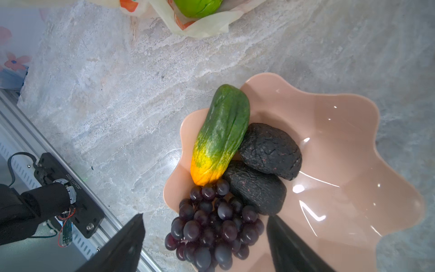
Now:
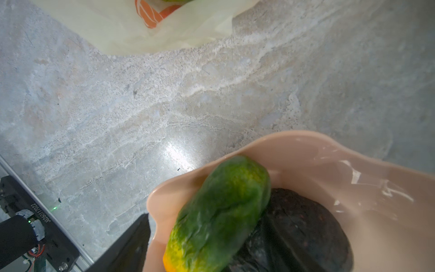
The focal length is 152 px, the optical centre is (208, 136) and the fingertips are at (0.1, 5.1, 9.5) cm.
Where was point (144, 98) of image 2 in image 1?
[169, 80]
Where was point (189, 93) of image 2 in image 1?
[201, 74]
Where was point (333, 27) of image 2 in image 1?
[285, 31]
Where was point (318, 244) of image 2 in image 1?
[281, 152]
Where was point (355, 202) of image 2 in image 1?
[305, 129]
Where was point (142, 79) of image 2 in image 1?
[168, 67]
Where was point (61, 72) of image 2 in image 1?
[107, 66]
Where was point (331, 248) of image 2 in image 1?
[288, 153]
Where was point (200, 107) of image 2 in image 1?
[208, 84]
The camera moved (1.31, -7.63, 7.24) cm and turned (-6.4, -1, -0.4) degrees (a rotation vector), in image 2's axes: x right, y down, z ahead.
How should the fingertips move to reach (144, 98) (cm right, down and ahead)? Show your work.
In image 1: (169, 80)
Lens distortion: small, but non-square pixels can throw off triangulation
Depth ≈ 17.8 cm
Right of the camera ≈ -7.4 cm
Down from the camera ≈ -4.1 cm
From the fingertips = (right, down, depth) − fingertips = (-7.4, -4.1, 17.8) − (0.1, 5.1, 9.5) = (-7.5, -9.2, 8.3) cm
Between the fingers? no
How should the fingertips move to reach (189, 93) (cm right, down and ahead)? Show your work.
In image 1: (201, 74)
Lens distortion: small, but non-square pixels can throw off triangulation
Depth ≈ 16.2 cm
Right of the camera ≈ -1.9 cm
Down from the camera ≈ -4.3 cm
From the fingertips = (right, down, depth) − fingertips = (-1.9, -4.3, 16.2) − (0.1, 5.1, 9.5) = (-2.0, -9.4, 6.7) cm
Between the fingers? no
